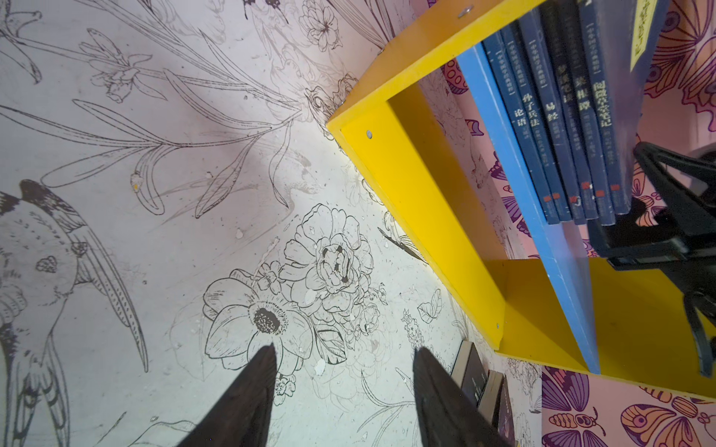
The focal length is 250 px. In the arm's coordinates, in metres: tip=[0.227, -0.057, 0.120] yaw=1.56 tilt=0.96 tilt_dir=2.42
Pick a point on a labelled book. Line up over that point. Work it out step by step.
Labelled book: at (493, 44)
Going straight down, the gripper lands at: (229, 323)
Offset right in the picture ≈ 0.103 m
Offset up in the picture ≈ 0.172 m
Picture right, in the arm's axes = (cos(yaw), sin(yaw)) = (cos(1.56), sin(1.56)) = (0.011, 1.000)
Picture up, in the arm's axes = (-sin(yaw), cos(yaw)) = (-1.000, 0.011)
Move = offset right × picture right + offset up × picture up = 0.103 × (0.011, 1.000) + 0.172 × (-1.000, 0.011) = (-0.171, 0.105) m
New position = tip + move = (0.227, -0.057) + (-0.171, 0.105) = (0.056, 0.048) m
Length of the move = √((-0.171)² + 0.105²) = 0.201 m
Lined up to begin with (within 0.02 m)? 0.201 ≥ 0.02, so no
